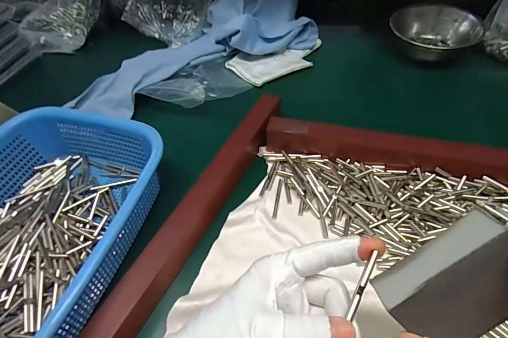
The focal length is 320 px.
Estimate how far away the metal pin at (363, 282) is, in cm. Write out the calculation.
Edge pixels: (375, 250), (347, 320)
Actual size ~ 4.4 cm
Size in the image = sqrt((375 - 347)**2 + (320 - 250)**2) = 75 px
Distance from the camera = focal length * actual size / size in the image = 320 * 4.4 / 75 = 18.8 cm
